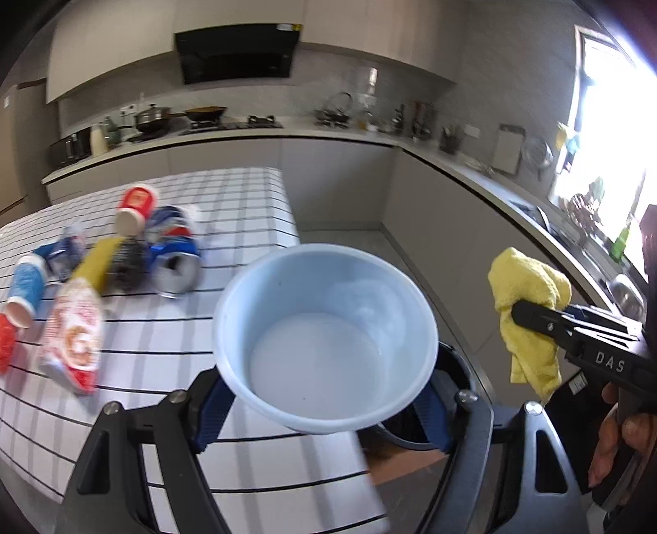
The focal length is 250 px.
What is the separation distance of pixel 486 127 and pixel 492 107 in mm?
179

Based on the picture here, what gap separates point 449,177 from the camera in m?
1.200

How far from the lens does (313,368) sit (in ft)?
0.361

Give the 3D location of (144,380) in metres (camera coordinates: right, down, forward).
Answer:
(-0.146, 0.083, 0.159)

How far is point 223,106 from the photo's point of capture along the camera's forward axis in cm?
156.6

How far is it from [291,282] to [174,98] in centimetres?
227.2

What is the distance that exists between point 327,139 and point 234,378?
5.701 ft

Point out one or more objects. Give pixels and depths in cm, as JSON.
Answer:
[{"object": "pale-blue plastic bowl", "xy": [325, 337], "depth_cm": 12.0}]

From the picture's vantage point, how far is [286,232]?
0.353 m

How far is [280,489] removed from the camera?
0.120 m

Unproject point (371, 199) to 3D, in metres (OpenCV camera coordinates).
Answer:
(0.403, -0.637, 1.888)

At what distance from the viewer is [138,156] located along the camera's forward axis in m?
1.209

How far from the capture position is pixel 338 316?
0.418 feet

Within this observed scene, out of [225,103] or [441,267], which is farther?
[225,103]

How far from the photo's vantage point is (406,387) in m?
0.078

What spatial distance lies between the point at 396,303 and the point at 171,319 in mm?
207

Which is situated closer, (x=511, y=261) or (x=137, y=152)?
(x=511, y=261)

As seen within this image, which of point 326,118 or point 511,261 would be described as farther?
point 326,118
